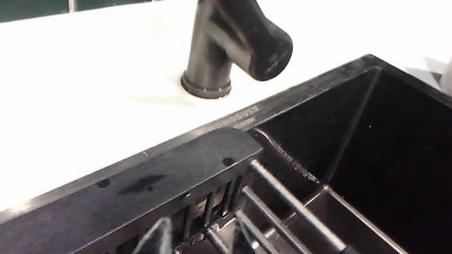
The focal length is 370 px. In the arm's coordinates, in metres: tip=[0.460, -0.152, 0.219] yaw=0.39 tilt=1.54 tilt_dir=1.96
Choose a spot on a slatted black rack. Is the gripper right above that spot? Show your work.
Slatted black rack: pixel (215, 217)
Going straight down, the gripper lands: below the image
Error right in the image ≈ 0.007 m
Error up in the image ≈ 0.140 m
Image right, in the arm's axes = (cos(yaw), sin(yaw)) = (cos(0.39), sin(0.39)) = (0.925, 0.380)
Image up, in the arm's axes = (-sin(yaw), cos(yaw)) = (-0.380, 0.925)
Move = error right · image right + error up · image up = 0.007 · (0.925, 0.380) + 0.140 · (-0.380, 0.925) = (-0.047, 0.132) m
New position = tip + move = (0.460, -0.152) + (-0.047, 0.132) = (0.413, -0.020) m
Length of the move = √((-0.047)² + 0.132²) = 0.140 m
Lined up (within 0.02 m)? 0.140 ≥ 0.02, so no
